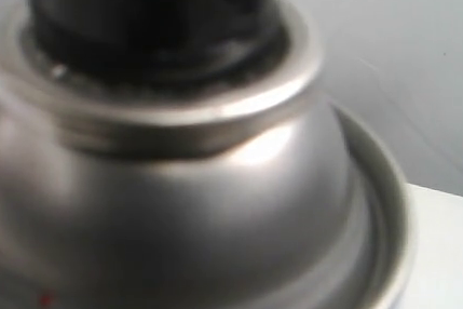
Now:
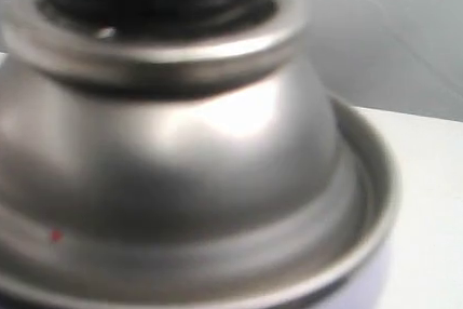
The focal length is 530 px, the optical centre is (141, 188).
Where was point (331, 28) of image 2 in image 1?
[332, 89]
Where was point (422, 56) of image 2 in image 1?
[416, 124]
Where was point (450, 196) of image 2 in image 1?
[435, 270]
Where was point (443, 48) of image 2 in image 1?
[436, 118]
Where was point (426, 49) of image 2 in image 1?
[421, 118]
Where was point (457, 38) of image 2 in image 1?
[450, 111]
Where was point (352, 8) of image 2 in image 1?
[353, 72]
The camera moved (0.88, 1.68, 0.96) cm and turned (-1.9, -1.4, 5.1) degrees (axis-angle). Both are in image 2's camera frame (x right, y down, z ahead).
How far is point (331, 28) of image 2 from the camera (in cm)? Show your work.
Match in image 1: (332, 89)
Lens distortion: small
Corrected for the turn = (332, 89) rotated by (1.9, 1.4, -5.1) degrees = (338, 52)
Shift in y = 52 - 28 = 24 px
Pixels from centre = 52 - 188 = -136 px
Depth = (focal length * move down - pixels from centre * move ahead) / shift = (530 * 1.68 - (-136) * 0.96) / 24 = (890.4 - (-130.56)) / 24 = 1020.96 / 24 = 42.5 cm
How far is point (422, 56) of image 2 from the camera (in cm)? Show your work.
Match in image 1: (416, 124)
Lens distortion: small
Corrected for the turn = (416, 124) rotated by (1.9, 1.4, -5.1) degrees = (426, 80)
Shift in y = 80 - 56 = 24 px
Pixels from centre = 80 - 188 = -108 px
Depth = (focal length * move down - pixels from centre * move ahead) / shift = (530 * 1.68 - (-108) * 0.96) / 24 = (890.4 - (-103.68)) / 24 = 994.08 / 24 = 41.4 cm
